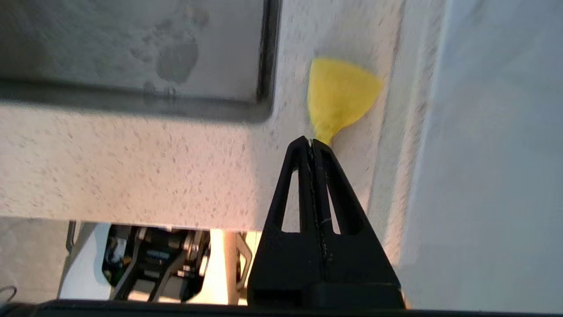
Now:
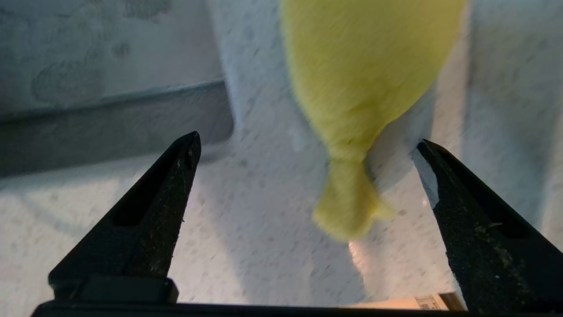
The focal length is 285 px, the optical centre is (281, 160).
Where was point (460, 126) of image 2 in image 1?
[376, 146]
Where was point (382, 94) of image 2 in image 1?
[343, 119]
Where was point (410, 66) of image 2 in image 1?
[356, 110]
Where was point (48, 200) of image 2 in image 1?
[164, 132]
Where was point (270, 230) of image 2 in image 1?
[274, 180]
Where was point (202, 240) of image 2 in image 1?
[236, 176]
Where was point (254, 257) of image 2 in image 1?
[261, 194]
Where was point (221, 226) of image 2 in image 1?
[249, 171]
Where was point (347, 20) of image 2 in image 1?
[335, 86]
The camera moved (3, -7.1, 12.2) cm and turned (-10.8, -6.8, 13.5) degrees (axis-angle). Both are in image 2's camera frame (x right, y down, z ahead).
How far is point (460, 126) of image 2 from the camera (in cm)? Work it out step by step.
Same point in image 1: (376, 146)
Lens distortion: small
Corrected for the turn = (376, 146) rotated by (10.8, 6.8, -13.5) degrees = (406, 61)
Parallax in y = 61 - 126 = -65 px
Pixels from centre = 61 - 160 = -99 px
Depth = (focal length × move down - pixels from centre × move ahead) / parallax = (285 × (-7.1) - (-99) × 12.2) / (-65) = (-2023.5 - (-1207.8)) / (-65) = -815.7 / (-65) = 12.5 cm
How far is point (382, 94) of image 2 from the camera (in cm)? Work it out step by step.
Same point in image 1: (343, 119)
Lens distortion: small
Corrected for the turn = (343, 119) rotated by (10.8, 6.8, -13.5) degrees = (365, 41)
Parallax in y = 41 - 94 = -53 px
Pixels from centre = 41 - 160 = -119 px
Depth = (focal length × move down - pixels from centre × move ahead) / parallax = (285 × (-7.1) - (-119) × 12.2) / (-53) = (-2023.5 - (-1451.8)) / (-53) = -571.7 / (-53) = 10.8 cm
